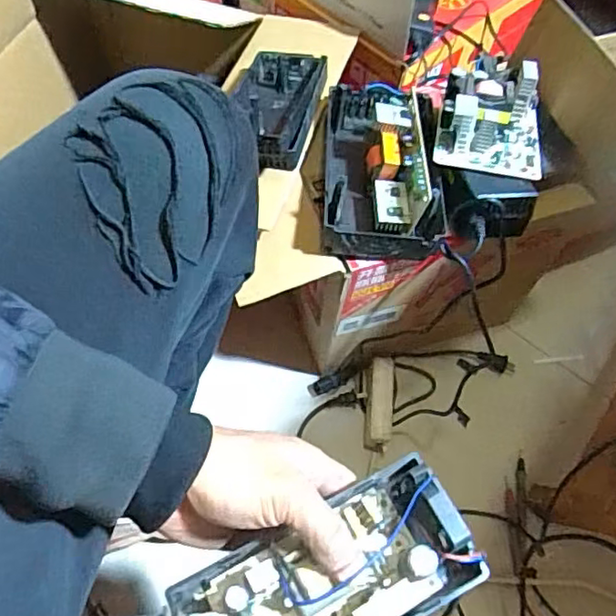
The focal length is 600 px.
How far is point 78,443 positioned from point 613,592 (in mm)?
688

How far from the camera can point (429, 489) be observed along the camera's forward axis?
0.35m

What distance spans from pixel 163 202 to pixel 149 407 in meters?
0.12

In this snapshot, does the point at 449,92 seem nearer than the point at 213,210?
No

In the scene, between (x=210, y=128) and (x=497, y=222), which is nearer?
(x=210, y=128)

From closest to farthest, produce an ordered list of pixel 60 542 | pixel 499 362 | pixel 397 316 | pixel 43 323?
pixel 43 323 < pixel 60 542 < pixel 397 316 < pixel 499 362

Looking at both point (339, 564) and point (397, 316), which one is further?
point (397, 316)

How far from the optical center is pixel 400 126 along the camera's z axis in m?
0.64

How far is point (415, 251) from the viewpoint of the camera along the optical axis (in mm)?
608

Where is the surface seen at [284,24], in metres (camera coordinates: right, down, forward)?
(-0.032, -0.393, 0.830)

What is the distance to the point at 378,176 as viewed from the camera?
0.64 metres

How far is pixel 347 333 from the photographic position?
762 mm

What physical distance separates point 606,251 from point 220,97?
82.2 centimetres

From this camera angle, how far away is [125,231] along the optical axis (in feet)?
1.15

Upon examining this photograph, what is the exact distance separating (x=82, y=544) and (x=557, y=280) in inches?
32.91

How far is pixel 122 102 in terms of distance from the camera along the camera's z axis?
0.36 metres

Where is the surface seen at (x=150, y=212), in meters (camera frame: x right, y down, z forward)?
(-0.092, -0.056, 0.353)

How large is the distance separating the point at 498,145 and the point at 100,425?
0.51m

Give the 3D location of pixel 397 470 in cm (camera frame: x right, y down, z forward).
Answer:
(5.6, 10.1, 37.4)

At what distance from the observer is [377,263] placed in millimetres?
628

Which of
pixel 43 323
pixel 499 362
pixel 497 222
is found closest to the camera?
pixel 43 323

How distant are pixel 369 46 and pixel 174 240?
0.57 m

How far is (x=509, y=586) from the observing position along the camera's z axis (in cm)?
72.4
